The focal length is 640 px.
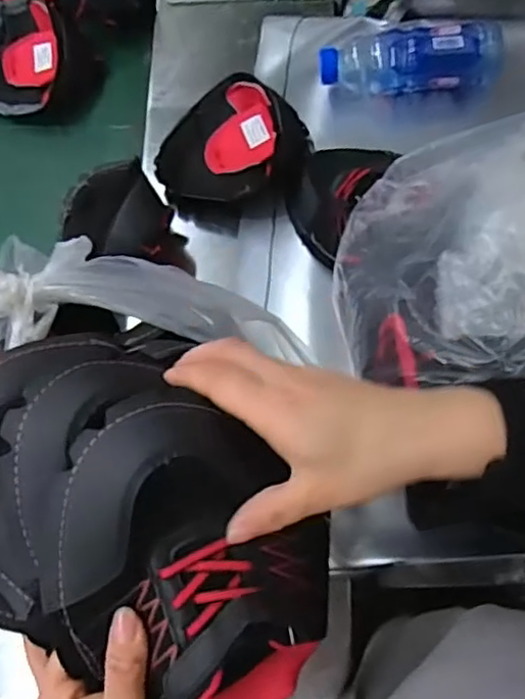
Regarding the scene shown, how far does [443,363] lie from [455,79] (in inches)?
18.37

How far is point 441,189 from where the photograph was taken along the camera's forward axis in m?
0.58

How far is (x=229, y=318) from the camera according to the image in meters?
0.51

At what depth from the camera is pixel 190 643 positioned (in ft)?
1.04

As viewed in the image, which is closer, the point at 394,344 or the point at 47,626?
the point at 47,626

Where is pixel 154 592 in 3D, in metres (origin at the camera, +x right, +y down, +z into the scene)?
(-0.055, 0.124, 0.325)

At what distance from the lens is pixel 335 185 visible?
0.74m

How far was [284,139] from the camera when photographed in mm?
764

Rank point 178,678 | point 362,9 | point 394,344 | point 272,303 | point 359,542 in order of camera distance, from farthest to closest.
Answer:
point 362,9, point 272,303, point 359,542, point 394,344, point 178,678

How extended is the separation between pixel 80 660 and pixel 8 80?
0.82 metres

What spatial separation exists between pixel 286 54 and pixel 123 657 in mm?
753

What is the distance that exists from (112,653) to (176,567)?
2.11 inches

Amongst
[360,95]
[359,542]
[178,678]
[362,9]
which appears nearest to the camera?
[178,678]

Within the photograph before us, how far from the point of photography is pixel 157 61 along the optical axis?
2.914ft

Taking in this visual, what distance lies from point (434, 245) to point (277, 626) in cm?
32.5

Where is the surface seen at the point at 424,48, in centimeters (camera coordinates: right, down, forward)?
(18.7, -34.7, 75.9)

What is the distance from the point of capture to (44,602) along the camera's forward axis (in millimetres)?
310

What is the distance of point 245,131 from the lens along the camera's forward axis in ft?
2.55

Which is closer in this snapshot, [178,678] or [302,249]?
[178,678]

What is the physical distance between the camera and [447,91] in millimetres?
817

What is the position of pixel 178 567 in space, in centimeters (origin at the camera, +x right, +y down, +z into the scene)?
(-4.2, 11.0, 32.0)

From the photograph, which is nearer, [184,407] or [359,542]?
[184,407]

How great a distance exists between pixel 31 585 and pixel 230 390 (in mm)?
139
